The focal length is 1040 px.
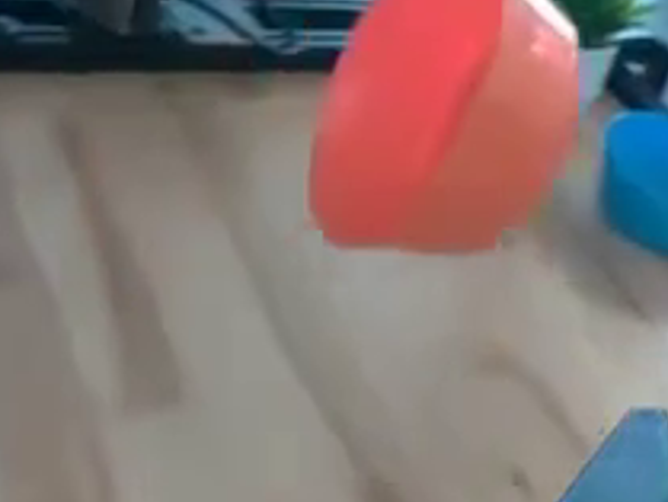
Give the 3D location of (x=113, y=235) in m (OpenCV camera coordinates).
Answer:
(-0.109, -0.008, 0.587)

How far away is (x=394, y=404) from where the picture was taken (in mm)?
520

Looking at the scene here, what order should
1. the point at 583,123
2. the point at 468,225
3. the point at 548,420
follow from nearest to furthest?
the point at 468,225
the point at 548,420
the point at 583,123

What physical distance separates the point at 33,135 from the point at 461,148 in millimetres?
365

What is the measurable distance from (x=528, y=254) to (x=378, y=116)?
0.943 ft

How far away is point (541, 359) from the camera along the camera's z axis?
56.2 centimetres

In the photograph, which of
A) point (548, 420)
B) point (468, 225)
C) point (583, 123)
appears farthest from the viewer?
point (583, 123)

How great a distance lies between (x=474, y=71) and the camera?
33.7cm

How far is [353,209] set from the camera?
0.380 metres

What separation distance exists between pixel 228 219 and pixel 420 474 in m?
0.199

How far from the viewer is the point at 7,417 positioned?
0.482m

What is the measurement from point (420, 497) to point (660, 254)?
0.915ft

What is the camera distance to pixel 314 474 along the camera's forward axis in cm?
47.9

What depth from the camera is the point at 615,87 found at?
831mm

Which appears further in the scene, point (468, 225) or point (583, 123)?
point (583, 123)

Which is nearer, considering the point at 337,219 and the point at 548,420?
the point at 337,219

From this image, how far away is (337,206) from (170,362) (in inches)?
6.63

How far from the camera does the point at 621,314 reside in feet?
1.986

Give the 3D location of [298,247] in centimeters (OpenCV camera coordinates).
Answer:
(-1.6, -0.2, 60.7)

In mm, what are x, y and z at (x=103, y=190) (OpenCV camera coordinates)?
(-119, -32, 615)

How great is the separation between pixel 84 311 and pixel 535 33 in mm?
283

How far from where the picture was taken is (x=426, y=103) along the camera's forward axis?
353 millimetres
